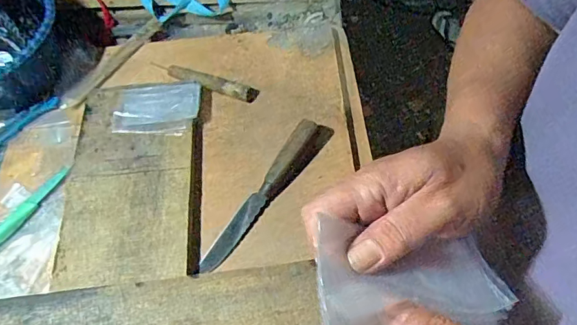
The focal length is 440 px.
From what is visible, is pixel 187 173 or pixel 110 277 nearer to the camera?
pixel 110 277

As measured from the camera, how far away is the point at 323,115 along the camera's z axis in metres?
0.65

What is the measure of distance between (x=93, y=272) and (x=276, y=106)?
331 mm

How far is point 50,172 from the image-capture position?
64.6 centimetres

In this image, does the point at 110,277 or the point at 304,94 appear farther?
the point at 304,94

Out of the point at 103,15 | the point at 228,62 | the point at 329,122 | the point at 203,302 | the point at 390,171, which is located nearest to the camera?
the point at 390,171

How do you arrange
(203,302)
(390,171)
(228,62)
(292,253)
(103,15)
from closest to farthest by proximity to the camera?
(390,171) → (203,302) → (292,253) → (228,62) → (103,15)

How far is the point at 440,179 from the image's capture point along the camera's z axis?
0.24 metres

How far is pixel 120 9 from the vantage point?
78.8 cm

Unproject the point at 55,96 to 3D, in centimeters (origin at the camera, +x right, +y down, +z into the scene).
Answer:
(-36.2, -10.3, 68.9)

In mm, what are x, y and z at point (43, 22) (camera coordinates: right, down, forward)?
(-366, -208, 660)

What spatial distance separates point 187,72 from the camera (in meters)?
0.69

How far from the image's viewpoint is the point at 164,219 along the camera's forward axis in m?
0.55

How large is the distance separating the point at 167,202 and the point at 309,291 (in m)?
0.22

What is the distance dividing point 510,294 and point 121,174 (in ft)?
1.62

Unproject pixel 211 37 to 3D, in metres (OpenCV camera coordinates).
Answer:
(-0.133, -0.216, 0.766)

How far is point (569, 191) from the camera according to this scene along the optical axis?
0.27 metres

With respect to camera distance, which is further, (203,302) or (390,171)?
(203,302)

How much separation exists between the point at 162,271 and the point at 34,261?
17.8 cm

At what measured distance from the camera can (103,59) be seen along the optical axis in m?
0.74

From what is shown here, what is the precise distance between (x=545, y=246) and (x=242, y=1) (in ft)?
2.14

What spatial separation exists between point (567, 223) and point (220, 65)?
553 mm

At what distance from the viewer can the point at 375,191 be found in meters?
0.25
